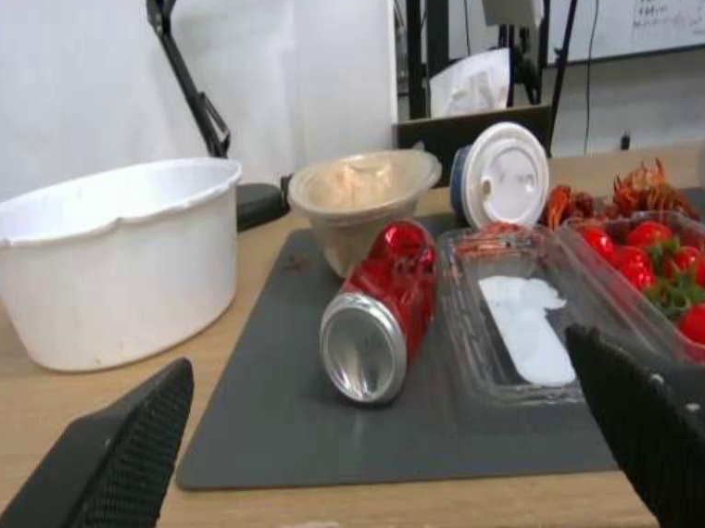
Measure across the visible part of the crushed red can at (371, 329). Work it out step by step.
Actual size ≈ 13.7 cm
Opposite edges: (342, 393), (420, 225)
Apparent size = √((420 - 342)² + (393 - 225)²) = 185 px
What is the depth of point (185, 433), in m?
0.286
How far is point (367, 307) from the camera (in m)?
0.257
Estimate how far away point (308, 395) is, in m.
0.297
